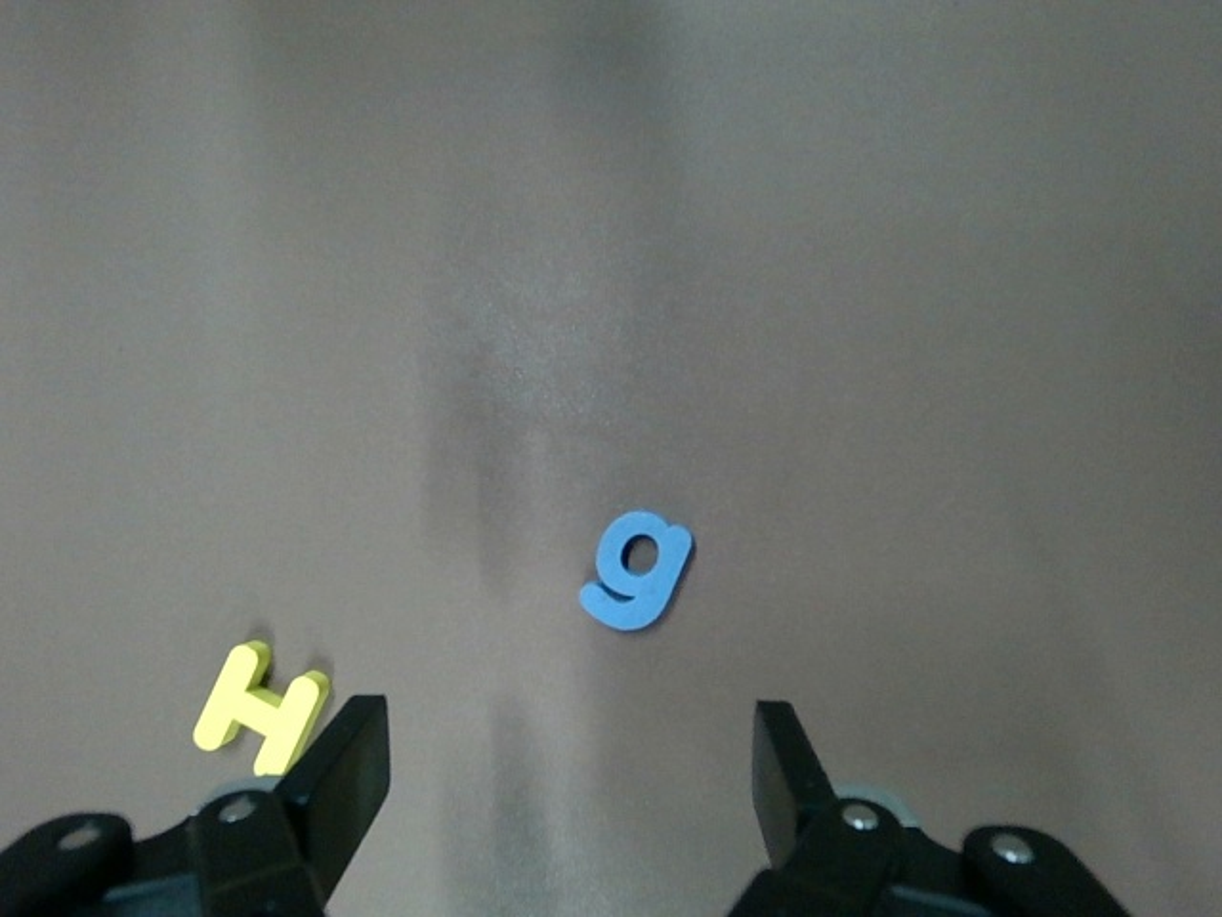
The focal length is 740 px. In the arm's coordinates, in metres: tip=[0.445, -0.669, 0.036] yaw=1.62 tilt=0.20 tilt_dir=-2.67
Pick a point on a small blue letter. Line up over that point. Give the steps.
Small blue letter: at (631, 600)
Spot straight below the gripper: (594, 702)
Gap right in the picture ≈ 0.011 m
Gap up in the picture ≈ 0.028 m
Picture right, in the arm's axes = (cos(yaw), sin(yaw)) = (cos(1.62), sin(1.62)) = (-0.049, 0.999)
Picture up, in the arm's axes = (-sin(yaw), cos(yaw)) = (-0.999, -0.049)
Move = gap right × picture right + gap up × picture up = 0.011 × (-0.049, 0.999) + 0.028 × (-0.999, -0.049) = (-0.029, 0.010) m
Target = tip + move = (0.445, -0.669) + (-0.029, 0.010) = (0.416, -0.659) m
Distance to move = √((-0.029)² + 0.010²) = 0.031 m
Lined up already (within 0.02 m)? 0.031 ≥ 0.02, so no
